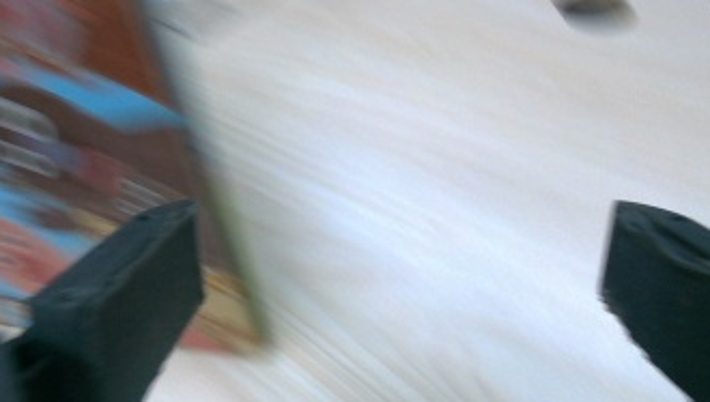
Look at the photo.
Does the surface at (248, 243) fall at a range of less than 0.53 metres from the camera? Yes
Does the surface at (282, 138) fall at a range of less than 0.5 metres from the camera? Yes
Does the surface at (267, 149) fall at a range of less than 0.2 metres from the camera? No
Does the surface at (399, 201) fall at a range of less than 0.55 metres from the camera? Yes
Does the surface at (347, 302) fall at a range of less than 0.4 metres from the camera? Yes
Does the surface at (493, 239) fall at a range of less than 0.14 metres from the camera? No
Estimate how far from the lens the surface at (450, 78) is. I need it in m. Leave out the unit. 0.296
